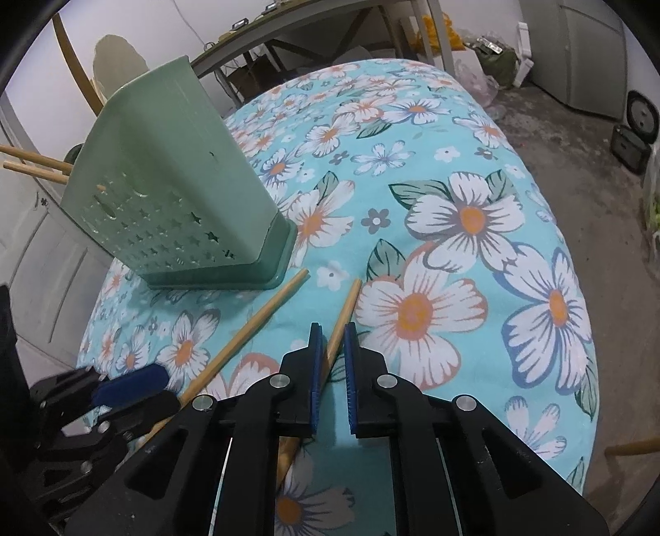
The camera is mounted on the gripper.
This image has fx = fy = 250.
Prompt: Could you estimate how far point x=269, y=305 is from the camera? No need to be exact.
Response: approximately 6 inches

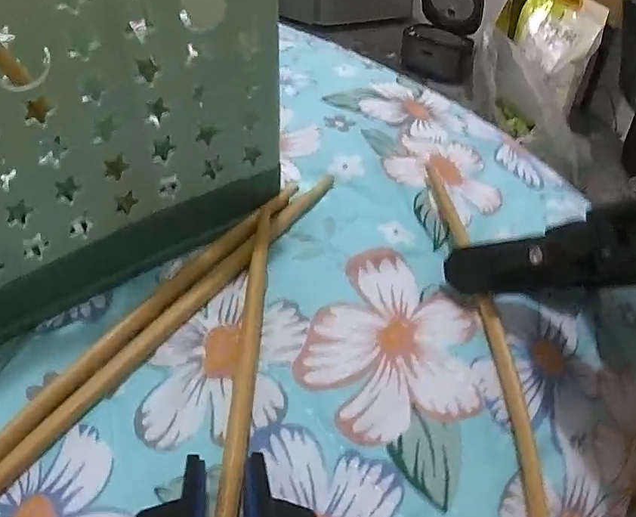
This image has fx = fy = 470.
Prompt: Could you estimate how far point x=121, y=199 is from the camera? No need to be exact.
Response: approximately 6 inches

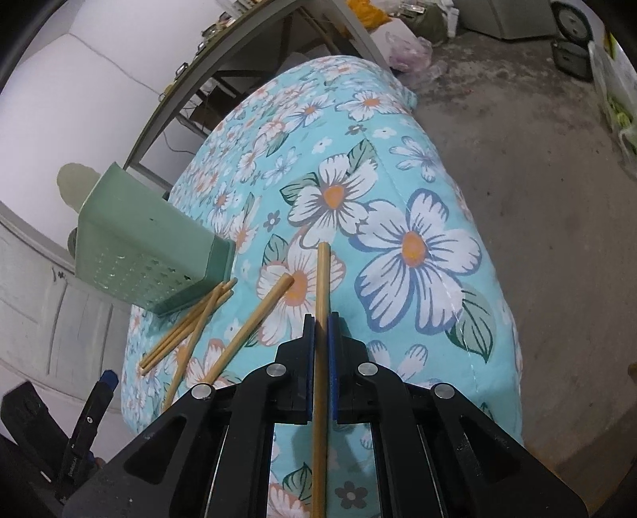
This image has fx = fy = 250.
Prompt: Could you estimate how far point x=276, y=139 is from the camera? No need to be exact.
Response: approximately 10 inches

